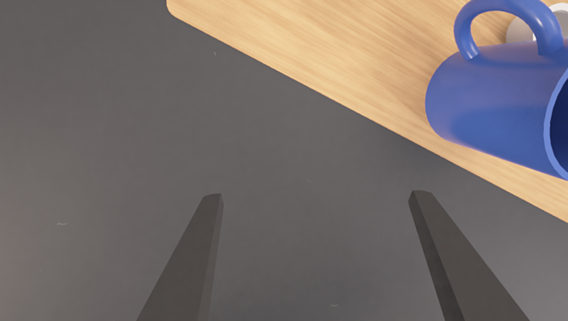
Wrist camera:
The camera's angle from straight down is 17 deg.
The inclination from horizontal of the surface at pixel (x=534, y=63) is 90 deg.
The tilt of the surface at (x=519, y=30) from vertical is 2 deg.
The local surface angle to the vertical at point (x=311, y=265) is 90 deg.
